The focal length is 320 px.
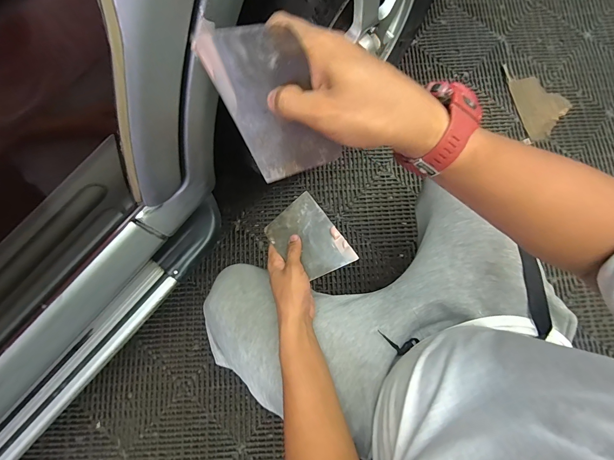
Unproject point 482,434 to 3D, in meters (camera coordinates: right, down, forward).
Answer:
(0.152, 0.177, 0.280)

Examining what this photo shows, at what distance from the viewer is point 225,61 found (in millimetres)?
272

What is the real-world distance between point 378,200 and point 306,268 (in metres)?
0.50

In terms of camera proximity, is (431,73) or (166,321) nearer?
(166,321)

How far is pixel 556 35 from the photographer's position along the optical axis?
1.06 meters

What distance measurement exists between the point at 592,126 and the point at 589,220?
1002mm

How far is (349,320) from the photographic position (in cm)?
52.5

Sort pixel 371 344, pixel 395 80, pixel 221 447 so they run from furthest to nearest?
pixel 221 447 > pixel 371 344 > pixel 395 80

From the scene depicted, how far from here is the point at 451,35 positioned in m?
1.04

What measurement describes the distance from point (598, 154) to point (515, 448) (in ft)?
3.55

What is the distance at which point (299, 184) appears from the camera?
94.9 centimetres

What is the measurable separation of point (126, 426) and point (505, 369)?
2.877 ft

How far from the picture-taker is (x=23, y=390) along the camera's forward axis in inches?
21.70

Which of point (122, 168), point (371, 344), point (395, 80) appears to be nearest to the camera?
point (395, 80)

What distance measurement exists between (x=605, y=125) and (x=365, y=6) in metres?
0.91

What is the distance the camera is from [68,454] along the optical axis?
2.593 ft

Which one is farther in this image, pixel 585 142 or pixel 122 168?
pixel 585 142

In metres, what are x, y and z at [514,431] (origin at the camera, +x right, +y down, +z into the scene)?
(0.169, 0.165, 0.265)

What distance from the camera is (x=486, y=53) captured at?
40.56 inches

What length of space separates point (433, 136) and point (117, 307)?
23.91 inches

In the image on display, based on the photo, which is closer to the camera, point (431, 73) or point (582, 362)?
point (582, 362)

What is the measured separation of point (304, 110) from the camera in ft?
0.78

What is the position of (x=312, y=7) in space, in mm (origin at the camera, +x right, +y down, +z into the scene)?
(7, -287, 418)
